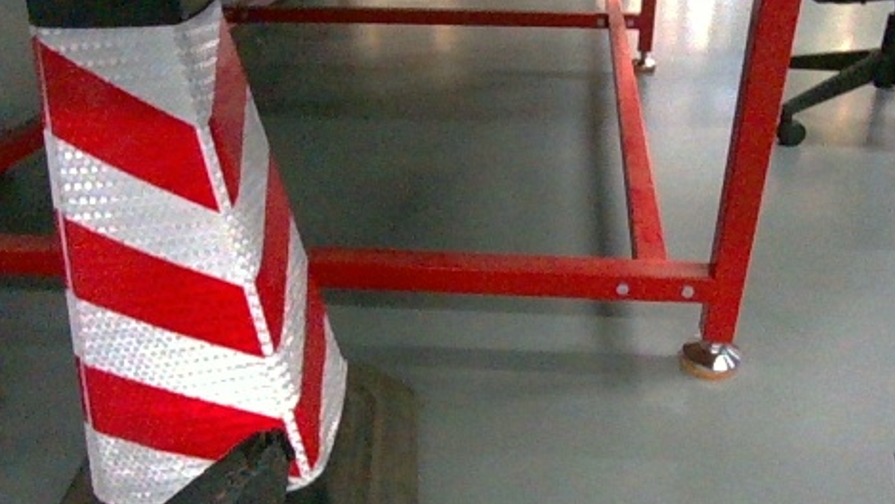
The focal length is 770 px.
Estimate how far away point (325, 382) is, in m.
0.778
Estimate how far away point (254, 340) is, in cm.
64.2
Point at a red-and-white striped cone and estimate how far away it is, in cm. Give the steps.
Location: (201, 335)
Edge pixels: (67, 271), (297, 239)
Size in the image = √((297 − 67)² + (271 − 239)²) = 232 px
Actual size ≈ 19.6 cm
Distance from the camera = focal length × actual size ÷ size in the image = 770 × 19.6 ÷ 232 = 65.1 cm
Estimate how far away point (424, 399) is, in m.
0.972
